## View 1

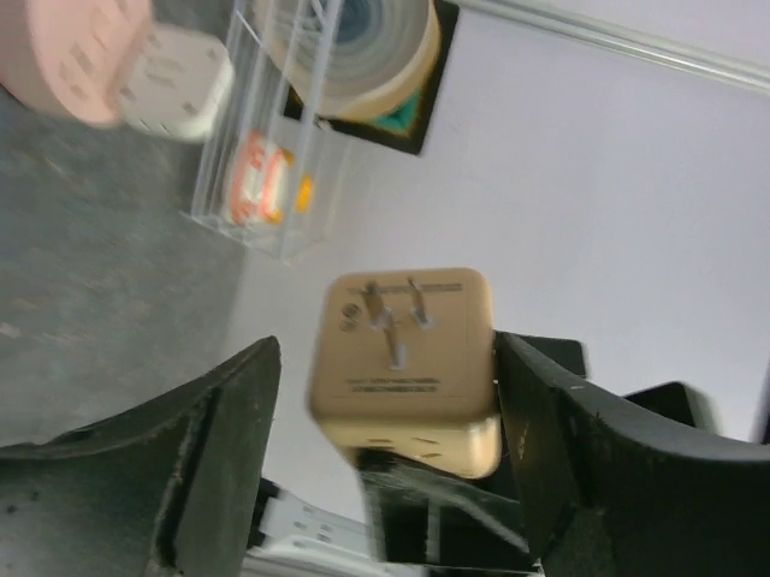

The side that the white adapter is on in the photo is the left.
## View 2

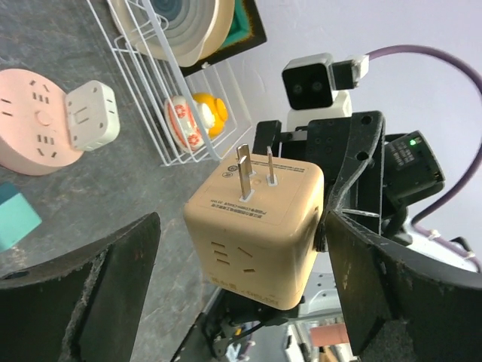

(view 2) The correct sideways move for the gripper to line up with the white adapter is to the left.
